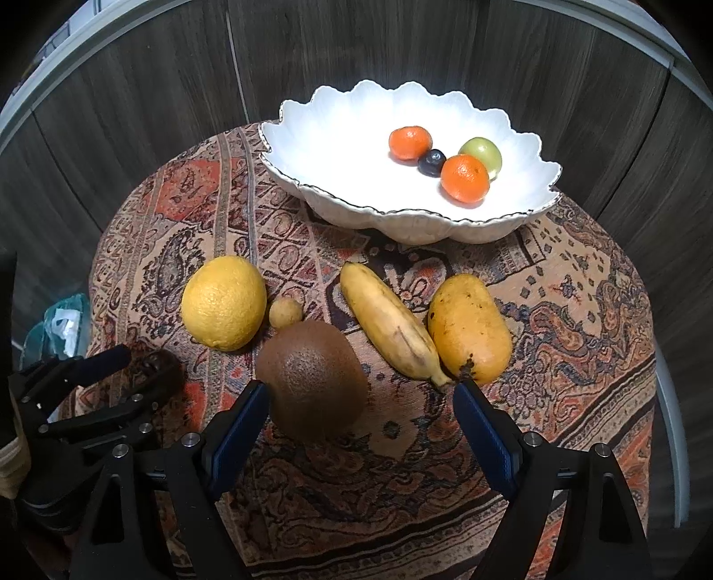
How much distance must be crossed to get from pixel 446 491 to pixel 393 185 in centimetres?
25.6

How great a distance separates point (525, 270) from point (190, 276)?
28.9 centimetres

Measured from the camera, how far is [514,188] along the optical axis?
22.8cm

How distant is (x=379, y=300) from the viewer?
165 millimetres

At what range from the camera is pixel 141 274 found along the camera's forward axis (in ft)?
0.658

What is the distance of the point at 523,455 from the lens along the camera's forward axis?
0.215 feet

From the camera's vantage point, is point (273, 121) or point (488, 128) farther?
point (273, 121)

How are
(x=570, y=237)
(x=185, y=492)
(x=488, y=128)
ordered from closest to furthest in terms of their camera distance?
(x=185, y=492), (x=570, y=237), (x=488, y=128)

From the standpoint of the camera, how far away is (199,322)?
136 millimetres

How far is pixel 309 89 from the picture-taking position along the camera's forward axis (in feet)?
1.195

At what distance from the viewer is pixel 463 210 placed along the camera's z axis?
0.758ft

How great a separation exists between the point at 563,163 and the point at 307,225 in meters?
0.400

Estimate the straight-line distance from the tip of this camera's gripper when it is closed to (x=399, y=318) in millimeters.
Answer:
46

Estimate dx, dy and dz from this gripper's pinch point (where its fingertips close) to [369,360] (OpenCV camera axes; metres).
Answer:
(0.004, -0.003, 0.043)

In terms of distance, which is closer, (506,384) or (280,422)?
(280,422)

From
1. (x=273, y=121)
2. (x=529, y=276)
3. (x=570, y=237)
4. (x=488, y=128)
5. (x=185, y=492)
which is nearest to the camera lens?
(x=185, y=492)

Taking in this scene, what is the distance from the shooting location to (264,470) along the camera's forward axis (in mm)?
135

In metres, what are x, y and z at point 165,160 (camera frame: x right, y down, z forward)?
(-0.362, -0.271, 0.361)

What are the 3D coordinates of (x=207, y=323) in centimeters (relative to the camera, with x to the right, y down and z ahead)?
(-8.5, 0.9, 13.6)

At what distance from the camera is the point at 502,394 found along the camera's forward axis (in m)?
0.158

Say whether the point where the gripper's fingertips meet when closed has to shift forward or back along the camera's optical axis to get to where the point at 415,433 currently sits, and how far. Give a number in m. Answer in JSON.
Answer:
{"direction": "forward", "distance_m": 0.019}

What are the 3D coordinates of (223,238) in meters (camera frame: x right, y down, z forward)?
(-0.124, -0.062, 0.223)

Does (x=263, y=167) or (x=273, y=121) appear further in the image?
(x=273, y=121)

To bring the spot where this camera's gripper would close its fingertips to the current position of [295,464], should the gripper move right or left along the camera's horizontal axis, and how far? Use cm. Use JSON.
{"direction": "left", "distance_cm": 3.9}

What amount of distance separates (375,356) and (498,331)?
7.7 cm

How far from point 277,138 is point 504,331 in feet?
0.796

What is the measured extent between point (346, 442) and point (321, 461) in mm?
19
